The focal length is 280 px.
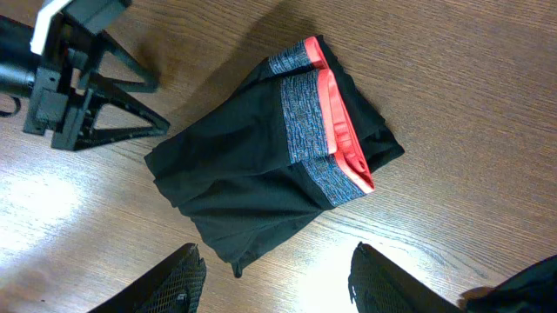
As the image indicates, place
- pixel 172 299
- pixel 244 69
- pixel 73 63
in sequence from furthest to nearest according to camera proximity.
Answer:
pixel 244 69, pixel 73 63, pixel 172 299

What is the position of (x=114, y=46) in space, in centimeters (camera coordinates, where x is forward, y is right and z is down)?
(27.7, -16.0, -10.8)

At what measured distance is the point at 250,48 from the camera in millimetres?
314

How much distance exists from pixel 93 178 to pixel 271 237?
24.0cm

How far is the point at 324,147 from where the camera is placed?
10.55 inches

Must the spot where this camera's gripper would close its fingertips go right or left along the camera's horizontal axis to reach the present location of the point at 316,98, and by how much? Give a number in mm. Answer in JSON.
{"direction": "right", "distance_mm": 37}

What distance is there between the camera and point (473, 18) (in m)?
0.290

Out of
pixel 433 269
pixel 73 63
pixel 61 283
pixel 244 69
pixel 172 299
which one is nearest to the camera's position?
pixel 172 299

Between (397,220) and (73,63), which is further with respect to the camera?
(397,220)

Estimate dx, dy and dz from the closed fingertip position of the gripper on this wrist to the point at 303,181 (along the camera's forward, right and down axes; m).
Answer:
(0.196, 0.028, -0.009)

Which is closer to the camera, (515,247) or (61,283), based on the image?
(515,247)

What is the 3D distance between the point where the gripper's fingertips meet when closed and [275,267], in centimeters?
28.6

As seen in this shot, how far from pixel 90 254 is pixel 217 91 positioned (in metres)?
0.284

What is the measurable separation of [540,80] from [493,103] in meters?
0.048

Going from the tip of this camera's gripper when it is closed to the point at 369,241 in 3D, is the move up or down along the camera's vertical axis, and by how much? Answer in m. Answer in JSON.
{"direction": "down", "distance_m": 0.070}

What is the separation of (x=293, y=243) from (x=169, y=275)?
0.976ft

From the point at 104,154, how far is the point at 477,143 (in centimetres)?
44.0

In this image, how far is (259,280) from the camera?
365 mm

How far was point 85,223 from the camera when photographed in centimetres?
37.2

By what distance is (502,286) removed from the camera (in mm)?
339

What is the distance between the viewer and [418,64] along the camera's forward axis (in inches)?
11.91

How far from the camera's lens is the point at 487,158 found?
314 mm

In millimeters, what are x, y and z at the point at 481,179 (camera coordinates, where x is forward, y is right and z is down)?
(319, 234, 27)

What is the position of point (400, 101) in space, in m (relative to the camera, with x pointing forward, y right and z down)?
(0.311, 0.138, -0.060)

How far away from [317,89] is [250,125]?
0.246 ft

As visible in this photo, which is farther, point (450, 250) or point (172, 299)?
point (450, 250)

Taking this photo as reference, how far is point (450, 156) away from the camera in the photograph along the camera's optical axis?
31.7 cm
